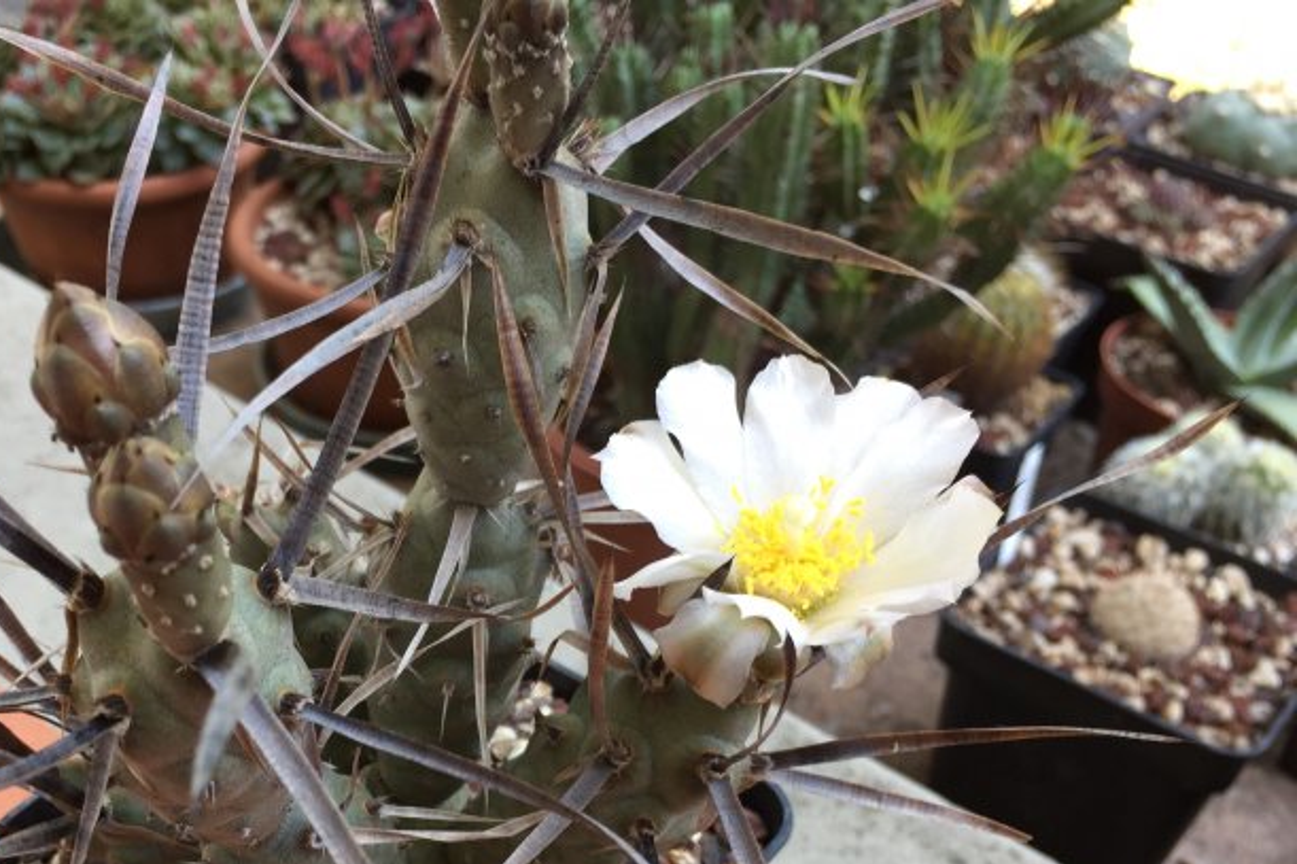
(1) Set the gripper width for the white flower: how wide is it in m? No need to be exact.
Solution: around 0.05 metres
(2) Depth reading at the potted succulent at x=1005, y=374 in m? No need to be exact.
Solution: around 0.62 metres
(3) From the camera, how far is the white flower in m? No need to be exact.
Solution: around 0.29 metres
